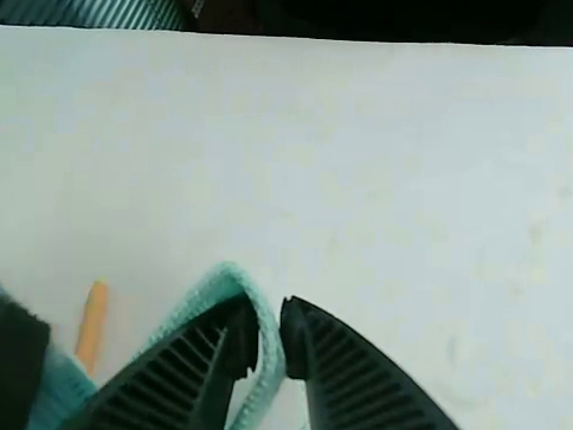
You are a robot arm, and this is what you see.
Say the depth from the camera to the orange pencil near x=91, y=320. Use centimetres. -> ~30.9 centimetres
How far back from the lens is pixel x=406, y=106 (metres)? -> ~0.340 metres
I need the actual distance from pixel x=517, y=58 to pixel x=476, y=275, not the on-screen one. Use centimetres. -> ~14.4 centimetres
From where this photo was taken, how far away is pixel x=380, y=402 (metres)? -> ~0.095 metres
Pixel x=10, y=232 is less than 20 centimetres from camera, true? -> no
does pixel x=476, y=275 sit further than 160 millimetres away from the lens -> yes
